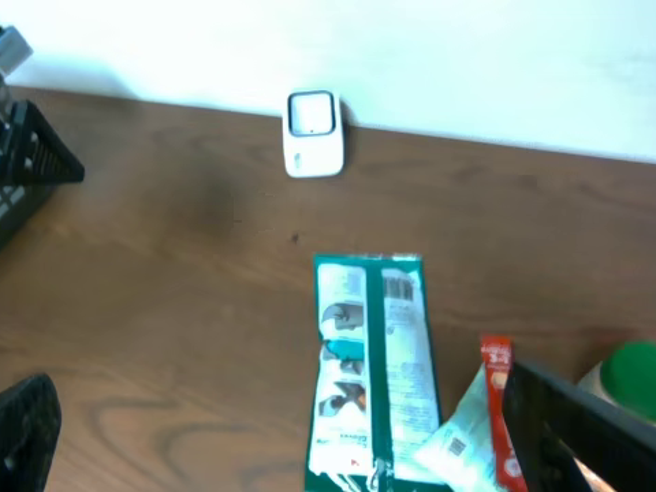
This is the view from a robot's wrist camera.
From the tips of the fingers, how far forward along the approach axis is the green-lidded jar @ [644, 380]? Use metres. The green-lidded jar @ [644, 380]: 0.224 metres.
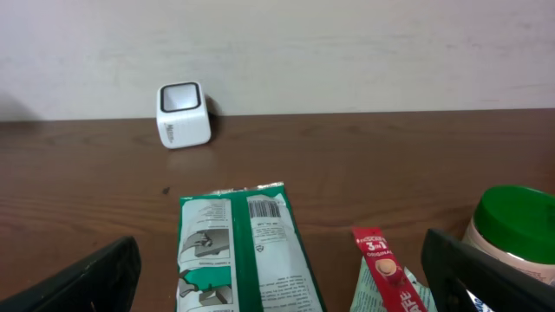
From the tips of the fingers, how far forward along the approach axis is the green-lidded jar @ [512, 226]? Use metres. The green-lidded jar @ [512, 226]: 0.097 metres.
